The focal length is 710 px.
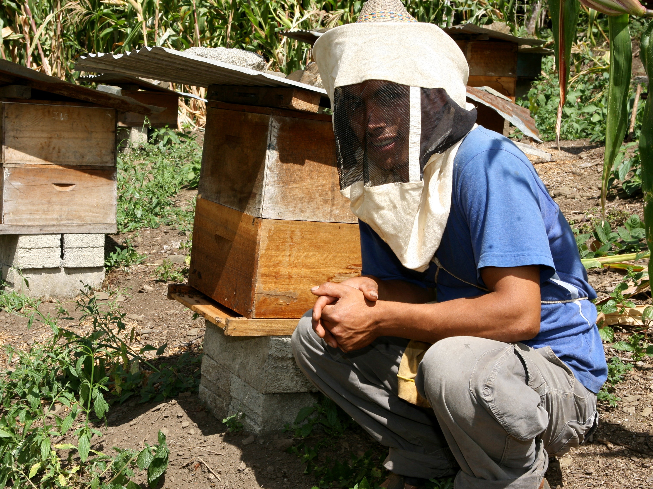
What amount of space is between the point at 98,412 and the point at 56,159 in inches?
94.1

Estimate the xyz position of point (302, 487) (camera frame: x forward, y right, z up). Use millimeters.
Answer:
(2425, -83, -833)

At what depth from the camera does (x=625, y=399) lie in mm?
2684

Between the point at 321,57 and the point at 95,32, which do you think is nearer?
the point at 321,57

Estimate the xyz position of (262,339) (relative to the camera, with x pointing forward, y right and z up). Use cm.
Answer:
(268, -24, -36)

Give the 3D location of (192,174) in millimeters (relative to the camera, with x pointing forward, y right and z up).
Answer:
(6726, -1281, 668)

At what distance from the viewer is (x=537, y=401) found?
184 cm

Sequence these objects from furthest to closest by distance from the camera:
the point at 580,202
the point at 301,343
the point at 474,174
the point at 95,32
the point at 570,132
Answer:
the point at 95,32 → the point at 570,132 → the point at 580,202 → the point at 301,343 → the point at 474,174

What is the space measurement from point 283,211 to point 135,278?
258 cm

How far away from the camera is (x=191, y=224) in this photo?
5698 millimetres

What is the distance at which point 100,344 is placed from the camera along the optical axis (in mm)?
3083

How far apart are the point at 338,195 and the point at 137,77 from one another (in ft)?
3.93

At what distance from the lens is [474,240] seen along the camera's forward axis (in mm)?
1909

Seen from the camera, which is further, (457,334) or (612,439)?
(612,439)

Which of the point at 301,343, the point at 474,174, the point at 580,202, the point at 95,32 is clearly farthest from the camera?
the point at 95,32

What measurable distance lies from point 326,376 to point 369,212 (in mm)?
582

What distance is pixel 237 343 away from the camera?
283cm

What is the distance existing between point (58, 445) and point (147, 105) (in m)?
2.79

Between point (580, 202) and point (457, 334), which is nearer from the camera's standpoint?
point (457, 334)

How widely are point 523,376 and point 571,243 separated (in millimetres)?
462

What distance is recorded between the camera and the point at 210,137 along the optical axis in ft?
9.65

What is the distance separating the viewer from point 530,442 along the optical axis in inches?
72.9

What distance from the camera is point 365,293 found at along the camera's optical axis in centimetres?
212
